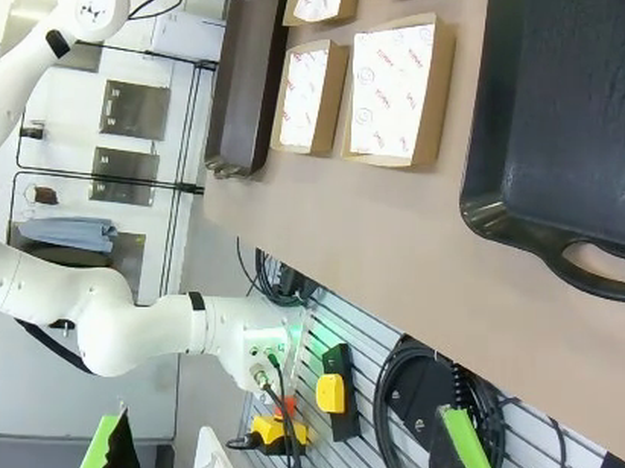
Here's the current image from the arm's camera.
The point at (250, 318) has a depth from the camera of 1.00m.
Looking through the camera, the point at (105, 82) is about 3.82m away.
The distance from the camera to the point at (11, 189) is 3.66m.
